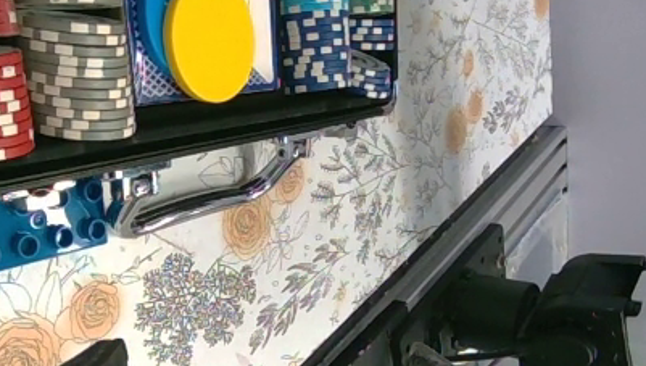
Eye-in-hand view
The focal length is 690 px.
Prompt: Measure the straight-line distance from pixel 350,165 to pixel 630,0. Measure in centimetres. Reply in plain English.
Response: Close to 42 centimeters.

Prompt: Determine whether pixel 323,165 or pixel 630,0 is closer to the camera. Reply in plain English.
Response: Pixel 323,165, it seems.

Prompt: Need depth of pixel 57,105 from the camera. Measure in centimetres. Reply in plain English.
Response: 23 centimeters.

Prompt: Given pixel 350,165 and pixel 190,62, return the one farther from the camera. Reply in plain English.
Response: Pixel 350,165 lies farther out.

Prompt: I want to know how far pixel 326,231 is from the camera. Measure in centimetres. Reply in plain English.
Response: 44 centimeters.

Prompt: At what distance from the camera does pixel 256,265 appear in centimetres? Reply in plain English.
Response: I'd estimate 38 centimeters.

